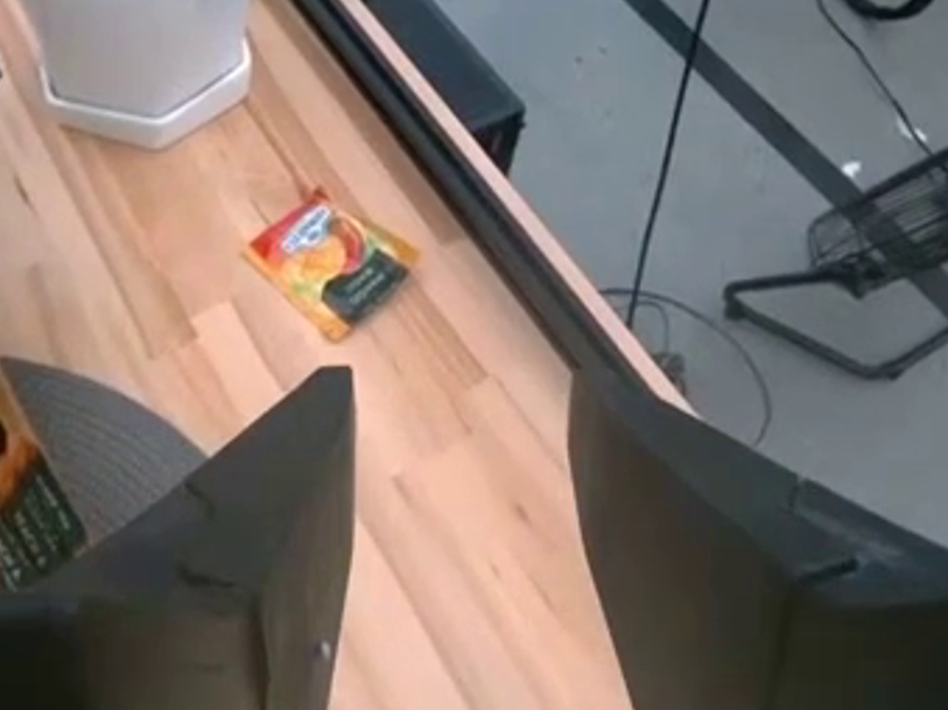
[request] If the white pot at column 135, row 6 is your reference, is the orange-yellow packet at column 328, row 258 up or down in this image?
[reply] down
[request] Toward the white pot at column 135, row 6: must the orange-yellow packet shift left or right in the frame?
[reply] left
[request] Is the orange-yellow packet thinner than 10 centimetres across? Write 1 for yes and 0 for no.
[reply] 1
